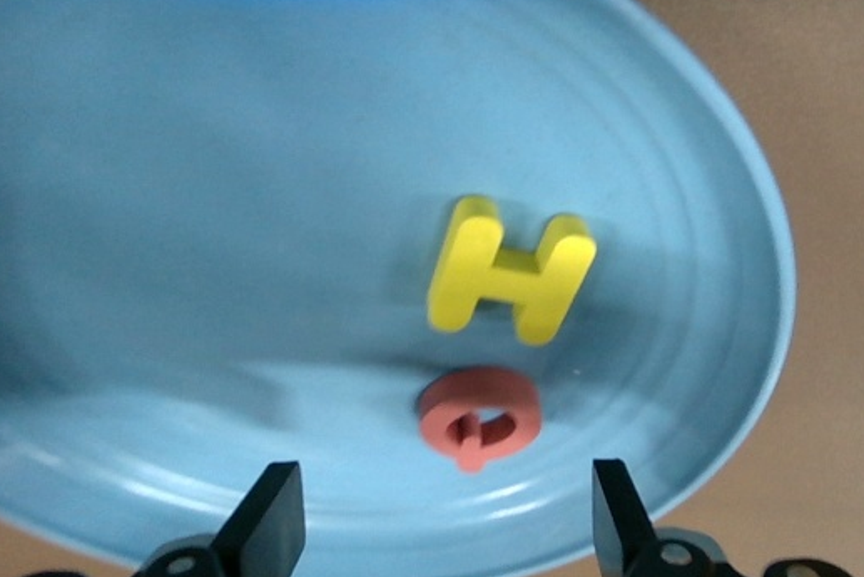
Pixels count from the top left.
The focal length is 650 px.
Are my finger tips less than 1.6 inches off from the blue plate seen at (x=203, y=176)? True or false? false
